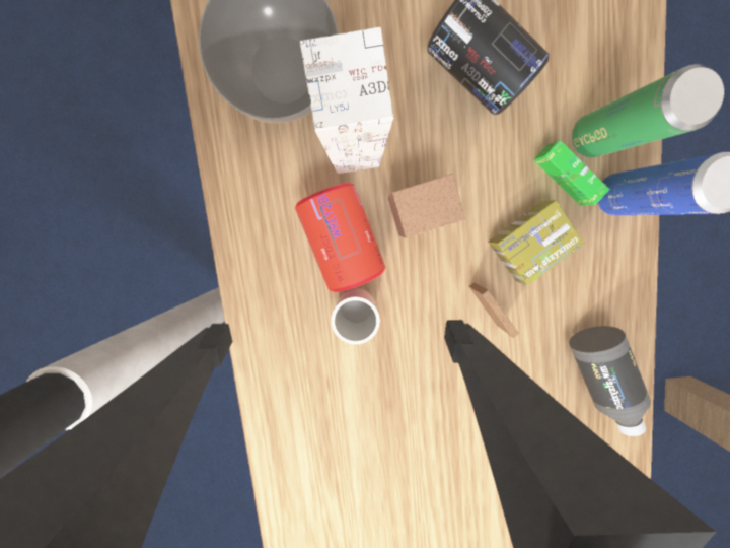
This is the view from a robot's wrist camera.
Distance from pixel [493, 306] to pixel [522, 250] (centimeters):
8
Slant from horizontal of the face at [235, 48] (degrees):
45
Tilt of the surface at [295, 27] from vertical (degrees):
52
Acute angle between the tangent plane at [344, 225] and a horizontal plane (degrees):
17
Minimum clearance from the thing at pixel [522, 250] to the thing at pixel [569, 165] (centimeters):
3
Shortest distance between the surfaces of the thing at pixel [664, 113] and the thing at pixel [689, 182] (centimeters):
3
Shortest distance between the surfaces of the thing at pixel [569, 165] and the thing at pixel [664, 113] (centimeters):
2
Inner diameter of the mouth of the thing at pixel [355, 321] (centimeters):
5
